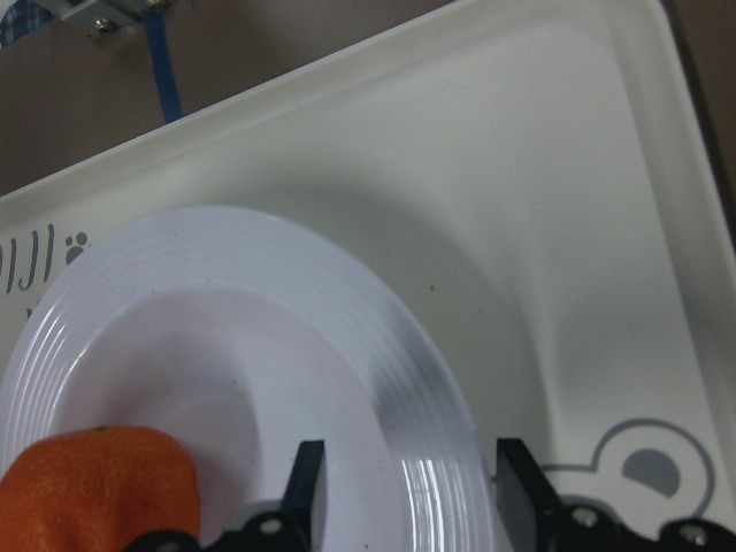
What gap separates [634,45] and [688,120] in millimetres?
32

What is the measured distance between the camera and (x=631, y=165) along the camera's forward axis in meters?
0.180

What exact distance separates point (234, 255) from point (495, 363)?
106mm

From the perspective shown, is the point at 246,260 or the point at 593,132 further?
the point at 246,260

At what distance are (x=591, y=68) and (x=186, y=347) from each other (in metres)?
0.193

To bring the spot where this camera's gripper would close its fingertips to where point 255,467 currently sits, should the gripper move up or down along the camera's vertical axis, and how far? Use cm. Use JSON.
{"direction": "down", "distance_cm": 2.3}

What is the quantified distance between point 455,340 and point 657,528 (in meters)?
0.088

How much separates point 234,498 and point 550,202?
17.5 centimetres

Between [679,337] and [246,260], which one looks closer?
[679,337]

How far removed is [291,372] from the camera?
0.219m

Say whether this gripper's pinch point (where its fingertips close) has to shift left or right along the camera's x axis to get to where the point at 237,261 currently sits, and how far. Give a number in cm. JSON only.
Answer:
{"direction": "left", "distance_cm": 6.3}

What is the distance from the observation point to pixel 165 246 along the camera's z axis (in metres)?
0.215

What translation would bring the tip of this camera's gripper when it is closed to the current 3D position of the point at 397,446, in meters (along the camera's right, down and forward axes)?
(-0.002, 0.004, 0.032)

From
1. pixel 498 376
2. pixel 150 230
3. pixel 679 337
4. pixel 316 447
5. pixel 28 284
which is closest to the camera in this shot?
pixel 316 447

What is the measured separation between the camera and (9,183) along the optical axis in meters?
0.295

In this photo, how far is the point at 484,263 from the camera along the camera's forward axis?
196mm

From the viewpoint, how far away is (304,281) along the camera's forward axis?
200 mm

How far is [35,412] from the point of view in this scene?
0.235m

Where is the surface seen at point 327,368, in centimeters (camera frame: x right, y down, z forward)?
(-1.7, 3.6, 21.0)

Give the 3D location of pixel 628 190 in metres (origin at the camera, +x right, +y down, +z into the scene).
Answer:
(0.087, -0.029, 0.180)

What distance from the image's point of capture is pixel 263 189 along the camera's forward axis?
233mm

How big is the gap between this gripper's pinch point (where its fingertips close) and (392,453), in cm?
3.5

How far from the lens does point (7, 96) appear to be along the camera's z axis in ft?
0.977

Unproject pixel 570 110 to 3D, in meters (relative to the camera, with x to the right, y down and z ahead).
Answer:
(0.071, -0.058, 0.188)

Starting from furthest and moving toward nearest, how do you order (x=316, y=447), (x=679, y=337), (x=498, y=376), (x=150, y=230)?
1. (x=150, y=230)
2. (x=498, y=376)
3. (x=679, y=337)
4. (x=316, y=447)

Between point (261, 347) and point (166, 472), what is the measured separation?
0.194 feet

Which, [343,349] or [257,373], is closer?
[343,349]
